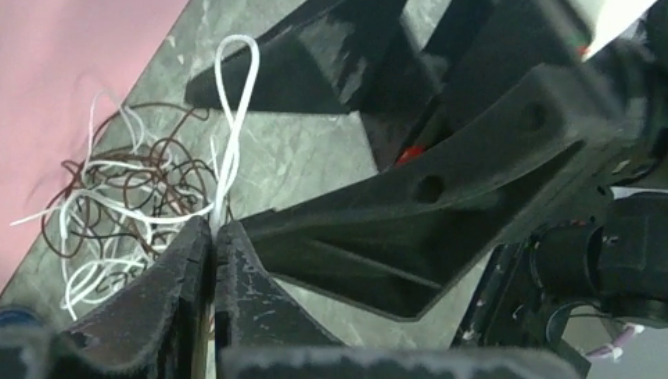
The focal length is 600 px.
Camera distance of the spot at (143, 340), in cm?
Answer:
7.2 centimetres
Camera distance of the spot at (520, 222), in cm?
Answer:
17.7 centimetres
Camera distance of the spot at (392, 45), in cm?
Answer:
24.0 centimetres
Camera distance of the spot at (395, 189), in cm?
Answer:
17.8 centimetres
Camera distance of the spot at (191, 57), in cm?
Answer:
43.0 centimetres
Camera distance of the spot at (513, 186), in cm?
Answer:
17.3 centimetres
